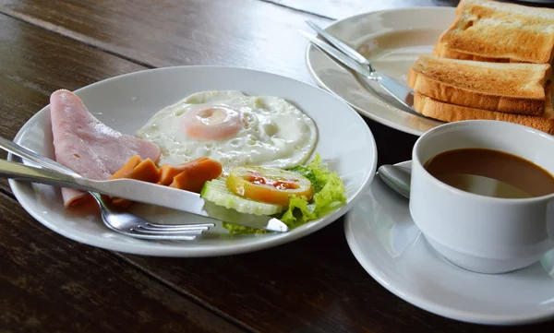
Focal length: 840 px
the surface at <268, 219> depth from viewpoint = 19 inches
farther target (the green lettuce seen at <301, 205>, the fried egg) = the fried egg
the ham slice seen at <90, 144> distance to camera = 22 inches
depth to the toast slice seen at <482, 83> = 26 inches
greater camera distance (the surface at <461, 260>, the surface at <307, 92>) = the surface at <307, 92>
